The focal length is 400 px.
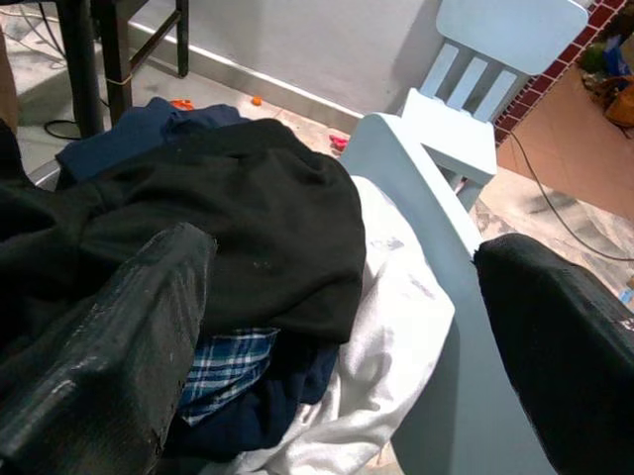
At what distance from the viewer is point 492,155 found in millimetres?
1126

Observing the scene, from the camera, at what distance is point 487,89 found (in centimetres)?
118.9

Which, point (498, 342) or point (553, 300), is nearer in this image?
point (553, 300)

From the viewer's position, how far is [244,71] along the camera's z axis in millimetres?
1353

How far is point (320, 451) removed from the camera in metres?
0.25

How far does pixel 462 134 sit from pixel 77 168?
1.06 metres

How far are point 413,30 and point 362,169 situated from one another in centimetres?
92.4

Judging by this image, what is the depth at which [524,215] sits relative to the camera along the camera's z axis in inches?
59.49

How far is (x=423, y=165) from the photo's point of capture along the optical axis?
0.38 metres

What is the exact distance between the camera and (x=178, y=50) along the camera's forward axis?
1304mm

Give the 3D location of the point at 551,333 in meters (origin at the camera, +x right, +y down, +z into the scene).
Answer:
(0.043, 0.019, 0.073)

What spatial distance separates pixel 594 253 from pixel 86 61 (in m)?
1.70

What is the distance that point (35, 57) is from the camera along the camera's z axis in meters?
1.18

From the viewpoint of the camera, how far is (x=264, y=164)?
288 mm

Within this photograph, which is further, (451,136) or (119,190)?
(451,136)

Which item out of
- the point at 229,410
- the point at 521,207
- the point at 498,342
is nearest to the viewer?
the point at 498,342

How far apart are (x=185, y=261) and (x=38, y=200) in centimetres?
13.5

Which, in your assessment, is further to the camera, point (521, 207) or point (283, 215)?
point (521, 207)

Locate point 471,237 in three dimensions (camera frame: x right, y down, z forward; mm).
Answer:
(129, 4, 334)

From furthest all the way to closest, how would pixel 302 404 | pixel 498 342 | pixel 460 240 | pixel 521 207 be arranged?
pixel 521 207 > pixel 460 240 > pixel 302 404 > pixel 498 342

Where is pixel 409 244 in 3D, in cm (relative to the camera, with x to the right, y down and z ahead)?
(8.2, 1.1, 35.1)

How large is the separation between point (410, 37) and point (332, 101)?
1.070 ft

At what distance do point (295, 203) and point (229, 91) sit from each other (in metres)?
1.27
